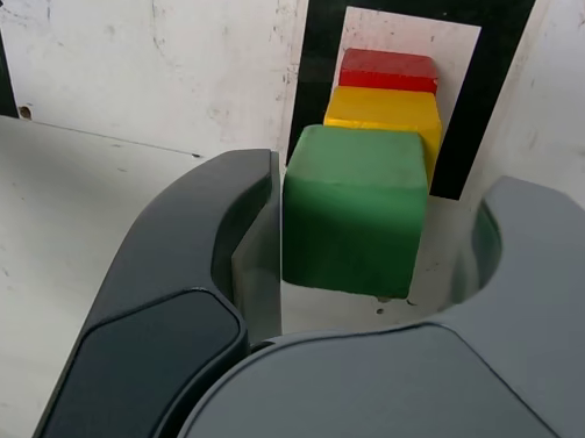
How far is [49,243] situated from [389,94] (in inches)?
10.47

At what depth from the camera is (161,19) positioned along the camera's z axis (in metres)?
0.225

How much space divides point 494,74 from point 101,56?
202 millimetres

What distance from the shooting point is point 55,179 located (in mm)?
289

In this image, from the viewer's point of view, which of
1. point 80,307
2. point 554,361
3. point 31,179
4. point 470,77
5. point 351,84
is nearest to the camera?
point 554,361

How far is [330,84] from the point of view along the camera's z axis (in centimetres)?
23.1

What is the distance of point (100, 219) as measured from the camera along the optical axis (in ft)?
0.987

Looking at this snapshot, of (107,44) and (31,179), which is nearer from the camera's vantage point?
(107,44)

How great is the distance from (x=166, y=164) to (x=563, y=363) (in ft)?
0.795

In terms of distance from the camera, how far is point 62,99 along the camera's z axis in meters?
0.257

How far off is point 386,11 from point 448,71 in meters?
0.041

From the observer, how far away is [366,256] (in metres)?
0.117

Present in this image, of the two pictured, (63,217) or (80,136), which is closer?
(80,136)

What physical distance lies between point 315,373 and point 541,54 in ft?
0.682

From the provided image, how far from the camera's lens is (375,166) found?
0.395ft

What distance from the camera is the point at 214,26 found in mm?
223

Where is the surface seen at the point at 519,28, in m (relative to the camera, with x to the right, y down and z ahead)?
(0.100, -0.085, 0.205)

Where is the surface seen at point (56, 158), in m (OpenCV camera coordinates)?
(-0.151, -0.039, 0.280)

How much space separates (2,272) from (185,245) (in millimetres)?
336

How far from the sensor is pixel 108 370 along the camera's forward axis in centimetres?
6.4

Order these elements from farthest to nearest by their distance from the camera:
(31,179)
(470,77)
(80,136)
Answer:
1. (31,179)
2. (80,136)
3. (470,77)

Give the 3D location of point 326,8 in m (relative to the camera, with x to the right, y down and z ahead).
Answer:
(0.016, -0.099, 0.212)
